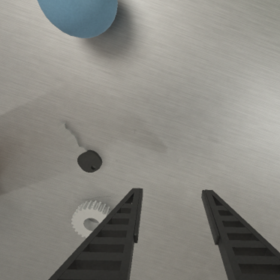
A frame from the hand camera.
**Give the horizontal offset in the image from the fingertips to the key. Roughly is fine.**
3 inches left.

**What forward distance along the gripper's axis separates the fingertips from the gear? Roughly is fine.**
Around 1 inch.

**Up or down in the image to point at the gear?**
Down.

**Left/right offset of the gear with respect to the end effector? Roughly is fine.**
3 inches left.

